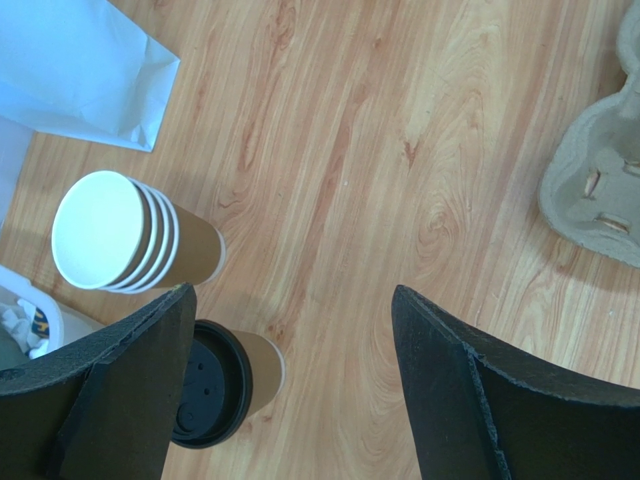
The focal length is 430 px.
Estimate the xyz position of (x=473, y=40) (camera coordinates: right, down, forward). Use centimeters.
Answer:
(12.7, -16.6, 36.8)

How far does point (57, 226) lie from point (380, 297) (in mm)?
260

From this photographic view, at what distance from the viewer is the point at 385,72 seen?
0.391 meters

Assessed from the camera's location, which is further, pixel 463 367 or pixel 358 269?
pixel 358 269

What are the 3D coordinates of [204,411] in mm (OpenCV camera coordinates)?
(-78, 115, 283)

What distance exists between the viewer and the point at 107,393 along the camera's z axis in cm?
7.8

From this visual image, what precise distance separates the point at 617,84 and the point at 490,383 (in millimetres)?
339

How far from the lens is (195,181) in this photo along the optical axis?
447 millimetres

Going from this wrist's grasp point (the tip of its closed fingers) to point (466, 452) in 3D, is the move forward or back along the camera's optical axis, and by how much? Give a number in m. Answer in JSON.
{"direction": "back", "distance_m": 0.062}

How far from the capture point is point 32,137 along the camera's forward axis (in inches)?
21.92

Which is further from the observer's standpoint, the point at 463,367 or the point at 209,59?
the point at 209,59

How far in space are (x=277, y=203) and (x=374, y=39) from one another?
0.175 metres

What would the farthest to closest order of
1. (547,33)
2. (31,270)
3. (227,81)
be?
(31,270)
(227,81)
(547,33)

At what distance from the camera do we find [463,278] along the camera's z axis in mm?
340

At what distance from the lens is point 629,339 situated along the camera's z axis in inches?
11.68

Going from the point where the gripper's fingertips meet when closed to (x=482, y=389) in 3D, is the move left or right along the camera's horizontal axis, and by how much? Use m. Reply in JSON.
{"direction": "right", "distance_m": 0.039}

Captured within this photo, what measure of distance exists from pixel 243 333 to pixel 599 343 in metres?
0.255

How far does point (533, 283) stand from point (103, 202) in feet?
1.049

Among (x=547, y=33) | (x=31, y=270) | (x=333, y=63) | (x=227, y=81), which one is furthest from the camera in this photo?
(x=31, y=270)

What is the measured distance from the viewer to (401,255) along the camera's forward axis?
0.359 metres

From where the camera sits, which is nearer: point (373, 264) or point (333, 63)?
point (373, 264)

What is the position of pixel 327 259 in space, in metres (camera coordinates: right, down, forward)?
(0.005, 0.017, 0.381)

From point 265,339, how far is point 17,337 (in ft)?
0.835

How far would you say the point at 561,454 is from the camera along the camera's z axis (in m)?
0.058

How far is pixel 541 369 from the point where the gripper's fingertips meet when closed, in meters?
0.083

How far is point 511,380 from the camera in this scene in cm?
7.5

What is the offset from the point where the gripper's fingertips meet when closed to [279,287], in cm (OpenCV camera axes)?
(-2.8, 2.3, 24.4)
